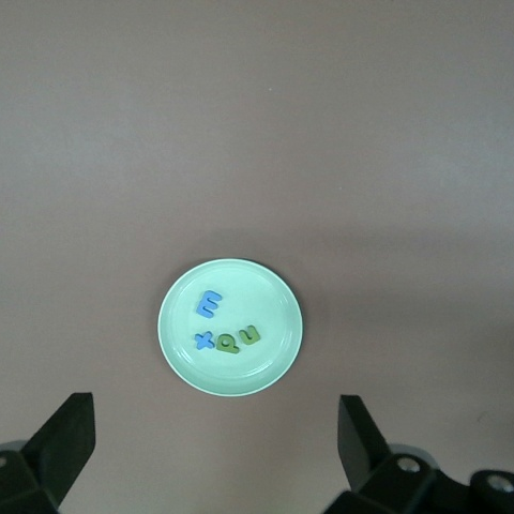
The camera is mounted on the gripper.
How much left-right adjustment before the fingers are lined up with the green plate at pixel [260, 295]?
36mm right.
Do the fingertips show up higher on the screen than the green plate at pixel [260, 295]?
No.
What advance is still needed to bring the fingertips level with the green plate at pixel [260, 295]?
That'd be 421mm.
